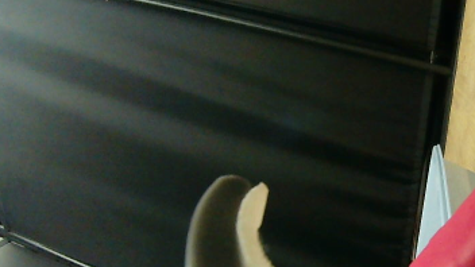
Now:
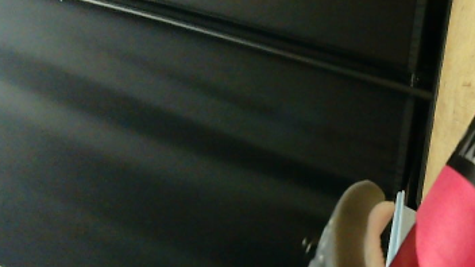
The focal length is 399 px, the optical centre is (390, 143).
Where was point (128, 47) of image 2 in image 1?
[165, 38]
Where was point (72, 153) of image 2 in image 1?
[115, 139]
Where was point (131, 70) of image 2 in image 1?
[168, 60]
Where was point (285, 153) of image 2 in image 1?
[313, 130]
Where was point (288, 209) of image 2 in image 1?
[317, 183]
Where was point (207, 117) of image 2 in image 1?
[240, 101]
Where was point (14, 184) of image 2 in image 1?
[60, 171]
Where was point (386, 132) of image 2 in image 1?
[407, 107]
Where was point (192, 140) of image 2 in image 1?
[227, 123]
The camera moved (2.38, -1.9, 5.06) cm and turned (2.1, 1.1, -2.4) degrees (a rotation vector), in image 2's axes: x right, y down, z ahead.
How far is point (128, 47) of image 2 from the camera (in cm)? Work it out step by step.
In image 1: (165, 38)
Lens distortion: small
With the camera's turn undone = (165, 38) rotated by (-2.1, -1.1, 2.4) degrees = (161, 43)
Shift in x = 161 - 128 = 33 px
Pixels from centre = 161 - 390 = -229 px
Depth = (focal length * move right - pixels from centre * move ahead) / shift = (399 * 2.38 - (-229) * 5.06) / 33 = (949.62 - (-1158.74)) / 33 = 2108.36 / 33 = 63.9 cm
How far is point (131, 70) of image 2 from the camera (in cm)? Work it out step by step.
In image 1: (168, 60)
Lens distortion: small
With the camera's turn undone = (168, 60) rotated by (-2.1, -1.1, 2.4) degrees = (163, 65)
Shift in x = 163 - 131 = 32 px
Pixels from centre = 163 - 390 = -227 px
Depth = (focal length * move right - pixels from centre * move ahead) / shift = (399 * 2.38 - (-227) * 5.06) / 32 = (949.62 - (-1148.62)) / 32 = 2098.24 / 32 = 65.6 cm
